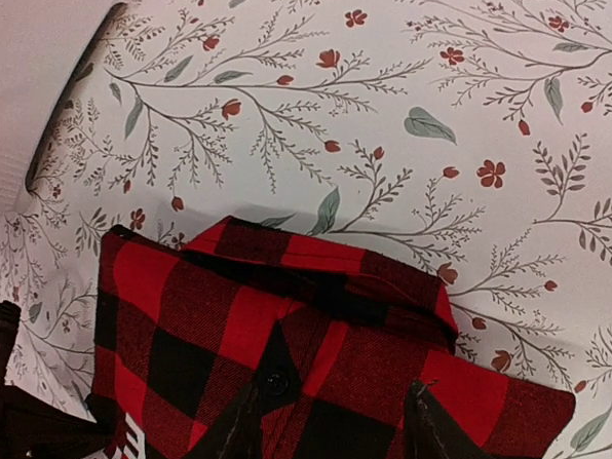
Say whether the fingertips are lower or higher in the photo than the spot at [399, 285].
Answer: lower
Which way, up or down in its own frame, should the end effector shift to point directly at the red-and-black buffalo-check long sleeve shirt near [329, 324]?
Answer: down
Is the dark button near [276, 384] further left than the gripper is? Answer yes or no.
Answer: yes
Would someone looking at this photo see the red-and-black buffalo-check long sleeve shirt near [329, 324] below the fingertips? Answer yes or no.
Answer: no
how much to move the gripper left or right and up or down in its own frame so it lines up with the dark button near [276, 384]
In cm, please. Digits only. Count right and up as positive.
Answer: [-2.4, -4.2]
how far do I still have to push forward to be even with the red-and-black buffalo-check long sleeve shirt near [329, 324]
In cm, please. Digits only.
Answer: 5.7
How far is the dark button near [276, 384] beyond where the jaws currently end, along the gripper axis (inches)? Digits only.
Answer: 1.4
